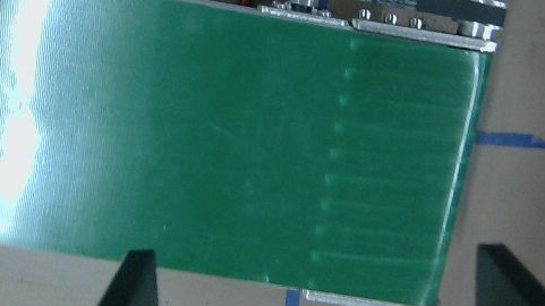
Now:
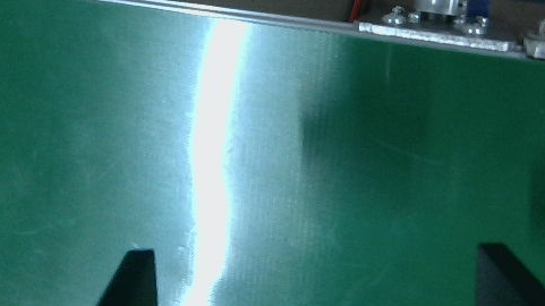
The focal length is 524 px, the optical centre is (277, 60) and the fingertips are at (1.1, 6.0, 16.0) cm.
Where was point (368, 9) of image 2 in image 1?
[252, 0]
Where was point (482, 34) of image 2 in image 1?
[330, 16]
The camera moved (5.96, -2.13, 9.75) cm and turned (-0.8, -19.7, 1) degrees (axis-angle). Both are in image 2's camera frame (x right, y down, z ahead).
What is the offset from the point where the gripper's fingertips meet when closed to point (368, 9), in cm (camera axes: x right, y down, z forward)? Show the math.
Same point in image 1: (252, 0)
Lens distortion: small
With the camera's turn undone = (252, 0) rotated by (0.8, 19.7, -1) degrees = (436, -11)
Disparity in x = 436 - 368 = 68 px
Pixels from centre = 436 - 277 = 159 px
Depth = (focal length * move right - pixels from centre * move ahead) / disparity = (524 * 5.96 - 159 * 9.75) / 68 = (3123.04 - 1550.25) / 68 = 1572.79 / 68 = 23.1 cm
Right of the camera = (x - centre x) * depth / focal length = (368 - 277) * 23.1 / 524 = 4.0 cm
Down from the camera = (y - centre y) * depth / focal length = (9 - 60) * 23.1 / 524 = -2.2 cm
Offset = (right, down, depth) - fingertips = (4.0, -2.2, 23.1) - (1.1, 6.0, 16.0) = (2.9, -8.2, 7.1) cm
Is that point where the fingertips would close? no
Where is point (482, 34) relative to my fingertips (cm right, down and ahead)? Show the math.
Same point in image 1: (330, 16)
Lens distortion: small
With the camera's turn undone = (330, 16) rotated by (0.8, 19.7, -1) degrees = (526, 1)
Disparity in x = 526 - 482 = 44 px
Pixels from centre = 526 - 277 = 249 px
Depth = (focal length * move right - pixels from centre * move ahead) / disparity = (524 * 5.96 - 249 * 9.75) / 44 = (3123.04 - 2427.75) / 44 = 695.29 / 44 = 15.8 cm
Right of the camera = (x - centre x) * depth / focal length = (482 - 277) * 15.8 / 524 = 6.2 cm
Down from the camera = (y - centre y) * depth / focal length = (34 - 60) * 15.8 / 524 = -0.8 cm
Offset = (right, down, depth) - fingertips = (6.2, -0.8, 15.8) - (1.1, 6.0, 16.0) = (5.1, -6.8, -0.2) cm
Is that point where the fingertips would close? no
